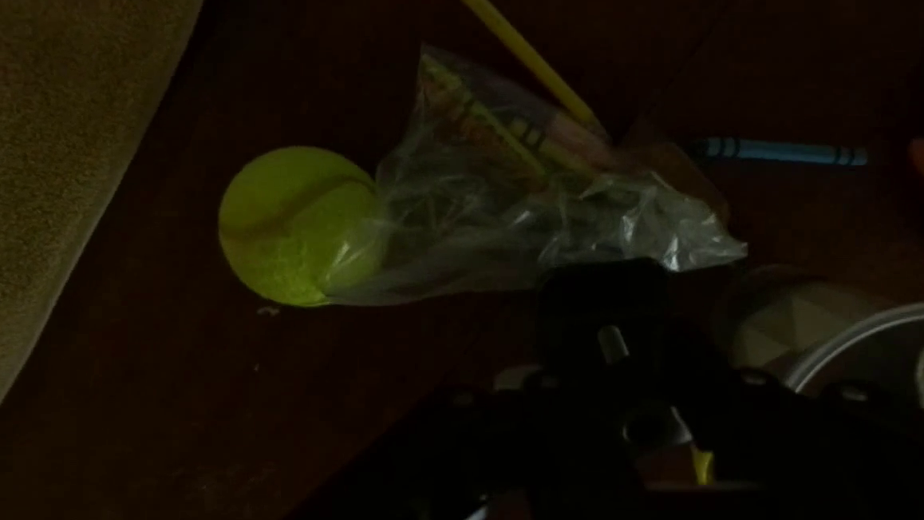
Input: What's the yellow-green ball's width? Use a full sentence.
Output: Width-wise, the yellow-green ball comes in at 6.0 cm.
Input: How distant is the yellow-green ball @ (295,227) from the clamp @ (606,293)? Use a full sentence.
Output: The distance separating the clamp and the yellow-green ball is roughly 11.5 cm.
